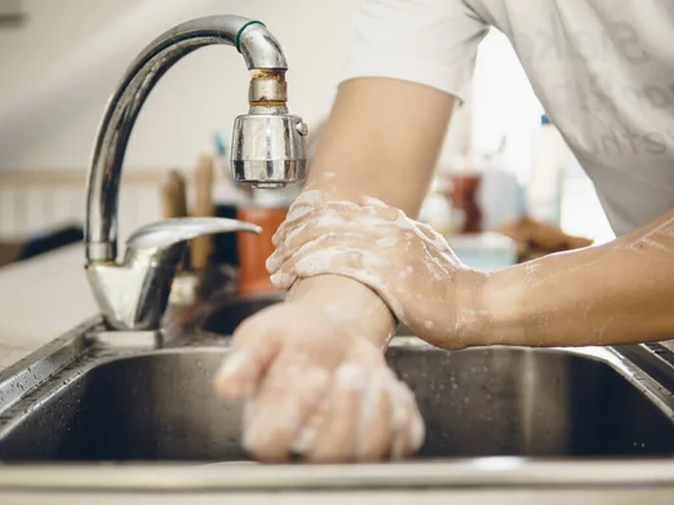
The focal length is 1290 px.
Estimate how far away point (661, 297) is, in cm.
86.0
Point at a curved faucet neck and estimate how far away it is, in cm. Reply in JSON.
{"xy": [137, 96], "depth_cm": 102.3}
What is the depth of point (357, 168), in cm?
102.5
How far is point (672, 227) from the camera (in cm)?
86.4
